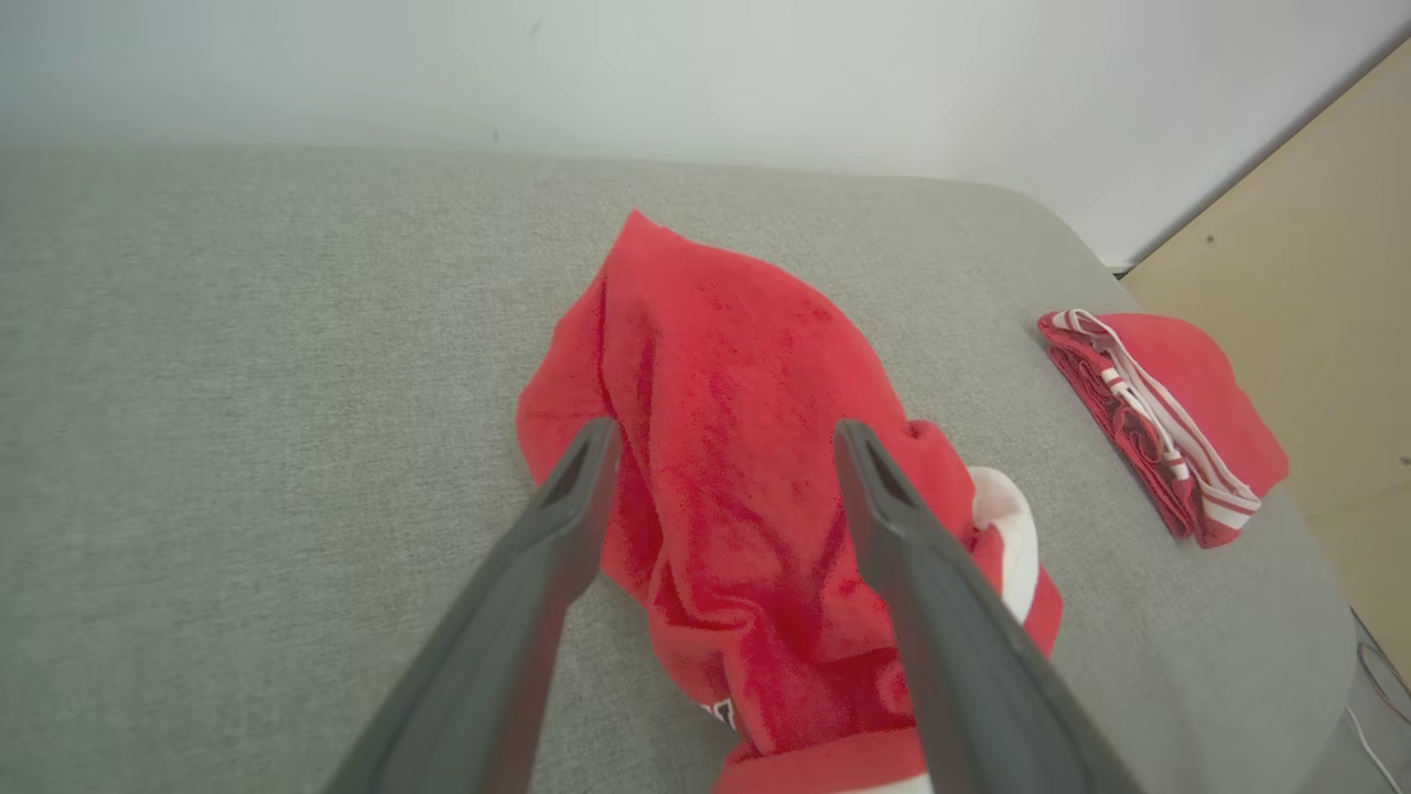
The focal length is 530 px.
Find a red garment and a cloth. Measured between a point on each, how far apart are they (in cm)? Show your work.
Red garment: pixel (702, 351), depth ~ 14.4 cm
Cloth: pixel (1143, 365), depth ~ 33.8 cm
Offset across the image ~ 28.6 cm
Depth offset = 33.8 - 14.4 = 19.4 cm
Total distance = sqrt(offset across the image**2 + depth offset**2) = sqrt(28.6**2 + 19.4**2) = 34.6 cm
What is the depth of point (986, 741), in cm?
5.6
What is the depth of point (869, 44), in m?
0.502
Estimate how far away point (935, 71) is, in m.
0.549
